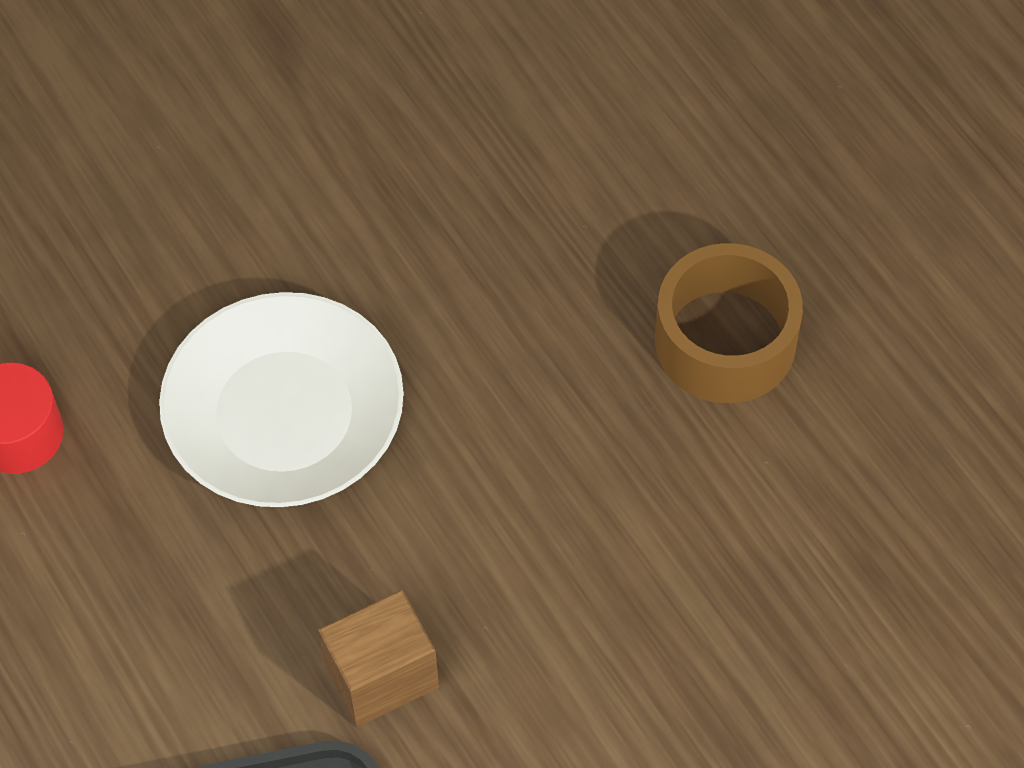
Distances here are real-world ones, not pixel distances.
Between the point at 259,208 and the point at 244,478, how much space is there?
0.699 ft

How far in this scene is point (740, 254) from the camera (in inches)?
64.58

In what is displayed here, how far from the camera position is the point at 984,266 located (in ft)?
5.546

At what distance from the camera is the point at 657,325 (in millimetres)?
1637

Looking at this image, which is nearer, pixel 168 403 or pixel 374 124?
pixel 168 403

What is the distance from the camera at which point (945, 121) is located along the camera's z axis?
5.733ft

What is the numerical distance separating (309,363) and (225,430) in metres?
0.073

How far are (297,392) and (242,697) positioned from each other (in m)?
0.214

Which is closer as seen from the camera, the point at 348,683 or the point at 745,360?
the point at 348,683

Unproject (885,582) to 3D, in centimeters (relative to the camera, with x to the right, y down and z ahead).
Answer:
(23.7, 12.6, 157.9)

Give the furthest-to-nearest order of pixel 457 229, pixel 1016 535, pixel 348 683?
1. pixel 457 229
2. pixel 1016 535
3. pixel 348 683

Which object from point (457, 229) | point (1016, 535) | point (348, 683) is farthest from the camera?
point (457, 229)

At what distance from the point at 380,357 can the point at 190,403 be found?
0.128 m

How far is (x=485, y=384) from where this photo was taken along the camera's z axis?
165.0 cm

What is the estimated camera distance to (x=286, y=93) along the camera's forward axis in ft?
5.786

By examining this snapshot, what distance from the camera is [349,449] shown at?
5.308 ft

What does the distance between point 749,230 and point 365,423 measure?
0.984ft

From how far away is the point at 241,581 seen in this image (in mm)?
1584

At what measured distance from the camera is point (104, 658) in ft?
5.116

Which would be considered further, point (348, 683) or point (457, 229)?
point (457, 229)

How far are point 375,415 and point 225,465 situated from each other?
10.2cm

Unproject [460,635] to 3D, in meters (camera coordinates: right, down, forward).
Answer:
(-0.032, 0.158, 1.565)

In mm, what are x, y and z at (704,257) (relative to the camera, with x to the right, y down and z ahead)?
(127, -83, 1640)
